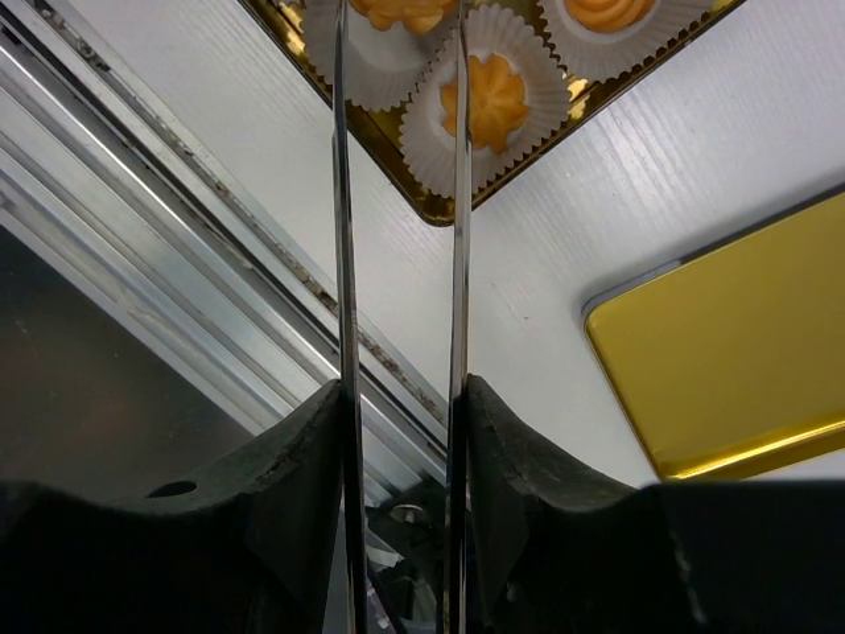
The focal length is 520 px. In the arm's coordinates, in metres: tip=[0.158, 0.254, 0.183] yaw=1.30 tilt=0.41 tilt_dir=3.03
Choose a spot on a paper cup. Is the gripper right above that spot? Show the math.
Paper cup: at (497, 32)
Going straight down, the gripper lands at: (435, 227)
Offset right in the image ≈ 0.028 m
Offset up in the image ≈ 0.094 m
Image right, in the arm's axes = (cos(yaw), sin(yaw)) = (cos(1.30), sin(1.30)) = (0.267, 0.964)
Image up, in the arm's axes = (-sin(yaw), cos(yaw)) = (-0.964, 0.267)
Move = offset right × image right + offset up × image up = 0.028 × (0.267, 0.964) + 0.094 × (-0.964, 0.267) = (-0.083, 0.052) m
Target = tip + move = (0.158, 0.254) + (-0.083, 0.052) = (0.075, 0.306) m
Length of the move = √((-0.083)² + 0.052²) = 0.098 m
Lined up (within 0.02 m)? 0.098 ≥ 0.02, so no
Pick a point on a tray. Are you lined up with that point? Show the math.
Tray: at (374, 128)
Going straight down, the gripper lands at: (435, 227)
Offset right in the image ≈ -0.026 m
Offset up in the image ≈ 0.056 m
Image right, in the arm's axes = (cos(yaw), sin(yaw)) = (cos(1.30), sin(1.30)) = (0.267, 0.964)
Image up, in the arm's axes = (-sin(yaw), cos(yaw)) = (-0.964, 0.267)
Move = offset right × image right + offset up × image up = -0.026 × (0.267, 0.964) + 0.056 × (-0.964, 0.267) = (-0.061, -0.010) m
Target = tip + move = (0.158, 0.254) + (-0.061, -0.010) = (0.097, 0.244) m
Length of the move = √((-0.061)² + (-0.010)²) = 0.062 m
Lined up (within 0.02 m)? 0.062 ≥ 0.02, so no
